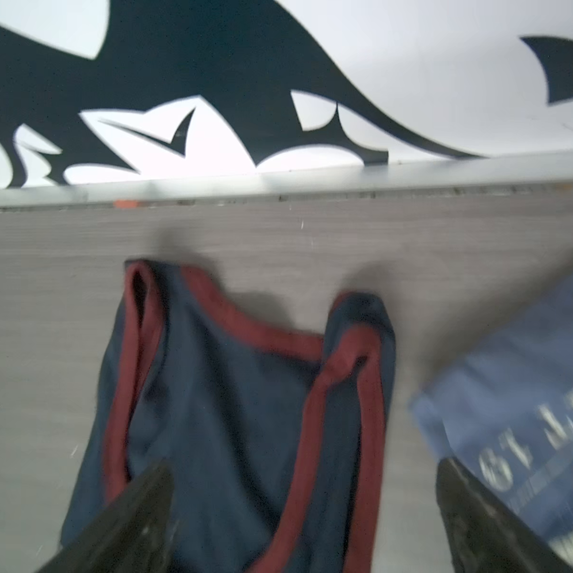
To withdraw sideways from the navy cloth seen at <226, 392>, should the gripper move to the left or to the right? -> Right.
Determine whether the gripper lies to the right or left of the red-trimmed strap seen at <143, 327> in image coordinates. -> Right.
